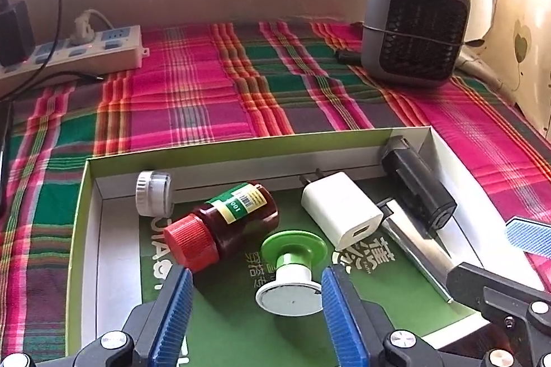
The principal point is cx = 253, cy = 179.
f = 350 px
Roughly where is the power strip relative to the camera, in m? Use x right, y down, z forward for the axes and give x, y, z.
(-0.147, -0.140, 0.320)

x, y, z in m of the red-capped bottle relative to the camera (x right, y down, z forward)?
(-0.007, 0.015, 0.172)

